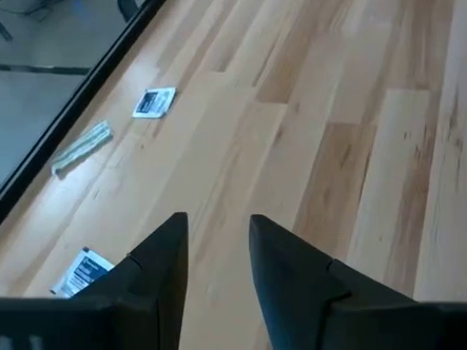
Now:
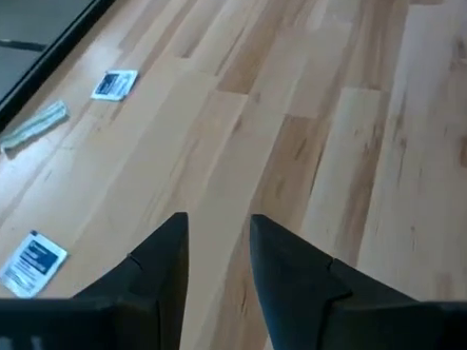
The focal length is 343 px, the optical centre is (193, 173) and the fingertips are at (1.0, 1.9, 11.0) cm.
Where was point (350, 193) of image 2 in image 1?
[403, 199]
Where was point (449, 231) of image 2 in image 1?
out of view
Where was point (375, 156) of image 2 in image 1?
[428, 159]
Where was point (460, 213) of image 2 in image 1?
out of view
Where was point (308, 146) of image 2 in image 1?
[353, 152]
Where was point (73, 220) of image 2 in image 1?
[121, 237]
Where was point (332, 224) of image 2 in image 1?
[385, 232]
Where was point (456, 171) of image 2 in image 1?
out of view
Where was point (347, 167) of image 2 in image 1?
[398, 172]
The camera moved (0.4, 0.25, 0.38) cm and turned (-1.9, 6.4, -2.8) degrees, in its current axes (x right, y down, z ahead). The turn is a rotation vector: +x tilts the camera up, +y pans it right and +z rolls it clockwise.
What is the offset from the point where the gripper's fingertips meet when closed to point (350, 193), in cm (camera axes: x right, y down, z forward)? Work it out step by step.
In image 1: (403, 199)
Lens distortion: small
Corrected for the turn = (403, 199) rotated by (1.9, -6.4, 2.8) degrees = (352, 195)
Shift in x = 352 − 350 = 2 px, too small to triangulate
Depth ≈ 27.5 cm
Right of the camera = (x − centre x) × depth / focal length = (350 − 193) × 27.5 / 343 = 12.6 cm
Down from the camera = (y − centre y) × depth / focal length = (193 − 173) × 27.5 / 343 = 1.6 cm
From the fingertips = (right, down, depth) − fingertips = (12.6, 1.6, 27.5) − (1.0, 1.9, 11.0) = (11.6, -0.3, 16.5) cm
Between the fingers? no
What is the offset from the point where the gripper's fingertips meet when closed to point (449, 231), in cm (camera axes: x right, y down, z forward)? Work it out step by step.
In image 1: out of view, so can't triangulate
Depth ≈ 24.2 cm
Right of the camera ≈ 18.4 cm
Down from the camera ≈ 4.2 cm
From the fingertips = (right, down, depth) − fingertips = (18.4, 4.2, 24.2) − (1.0, 1.9, 11.0) = (17.4, 2.3, 13.2) cm
Between the fingers? no
